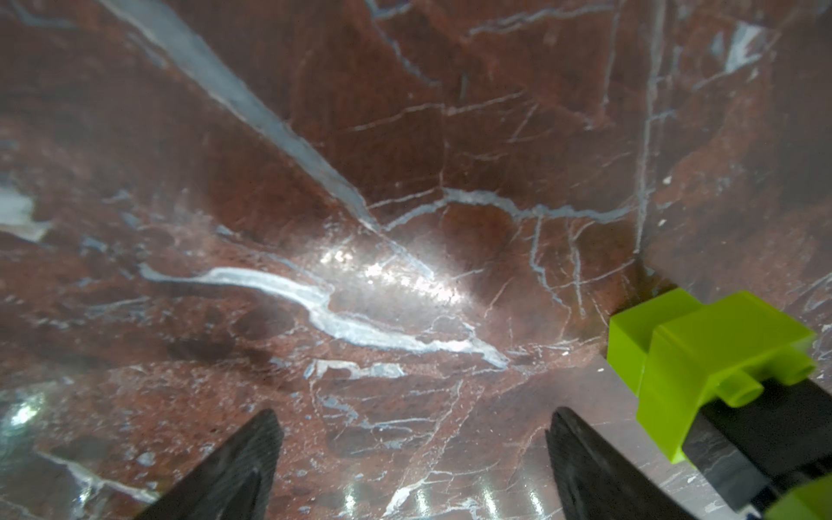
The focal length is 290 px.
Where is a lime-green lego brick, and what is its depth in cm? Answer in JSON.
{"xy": [634, 323], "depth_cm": 11.8}
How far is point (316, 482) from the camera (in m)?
0.15
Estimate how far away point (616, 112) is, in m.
0.08
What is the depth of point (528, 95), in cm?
7.1
